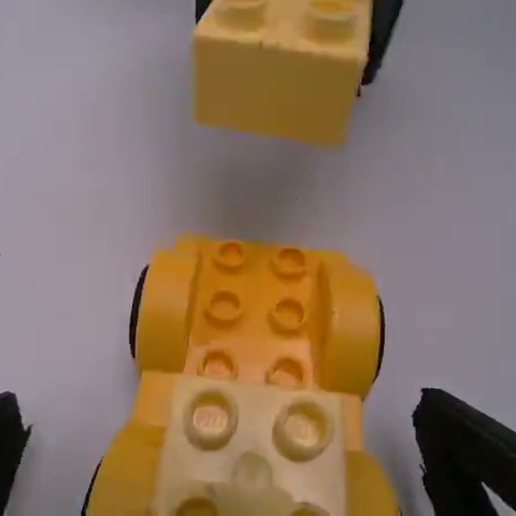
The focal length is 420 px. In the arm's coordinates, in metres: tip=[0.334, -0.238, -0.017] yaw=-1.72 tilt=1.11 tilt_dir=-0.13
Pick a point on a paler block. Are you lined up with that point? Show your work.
Paler block: at (253, 456)
Where the gripper would land if it went straight down: (221, 414)
Gap right in the image ≈ 0.007 m
Gap up in the image ≈ -0.013 m
Image right, in the arm's axes = (cos(yaw), sin(yaw)) = (cos(-1.72), sin(-1.72)) = (-0.149, -0.989)
Image up, in the arm's axes = (-sin(yaw), cos(yaw)) = (0.989, -0.149)
Move = gap right × image right + gap up × image up = 0.007 × (-0.149, -0.989) + (-0.013) × (0.989, -0.149) = (-0.014, -0.005) m
Target = tip + move = (0.334, -0.238) + (-0.014, -0.005) = (0.320, -0.243) m
Length of the move = √((-0.014)² + (-0.005)²) = 0.015 m
Lined up (within 0.02 m)? 0.015 < 0.02, so yes
